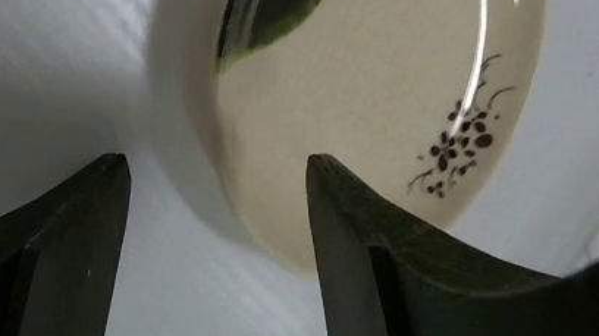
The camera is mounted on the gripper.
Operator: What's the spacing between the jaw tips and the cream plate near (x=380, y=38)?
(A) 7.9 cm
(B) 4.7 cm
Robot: (A) 7.9 cm
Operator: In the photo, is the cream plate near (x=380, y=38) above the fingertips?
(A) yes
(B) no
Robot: (A) yes
